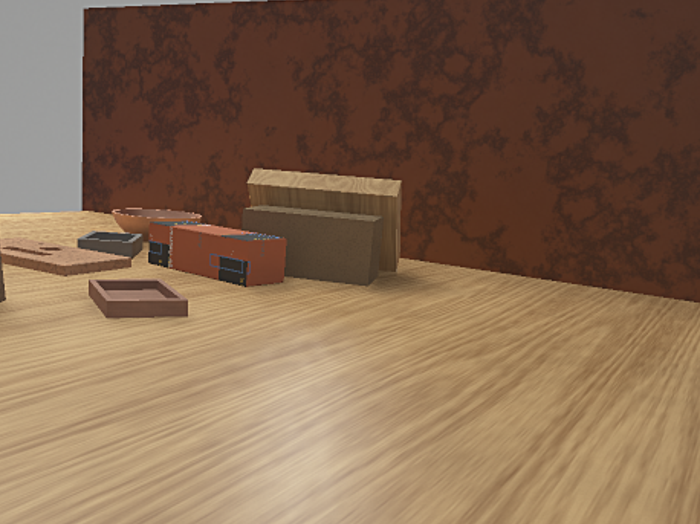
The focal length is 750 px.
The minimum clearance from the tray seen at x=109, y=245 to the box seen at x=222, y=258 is 27 millimetres.
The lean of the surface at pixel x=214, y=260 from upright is 0 deg.
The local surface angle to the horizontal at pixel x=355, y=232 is 90 deg.
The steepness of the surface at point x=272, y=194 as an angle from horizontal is 55 deg.
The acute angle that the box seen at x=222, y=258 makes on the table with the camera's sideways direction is 37 deg.
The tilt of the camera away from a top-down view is 82 deg.
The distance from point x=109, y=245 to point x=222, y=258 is 154 millimetres.
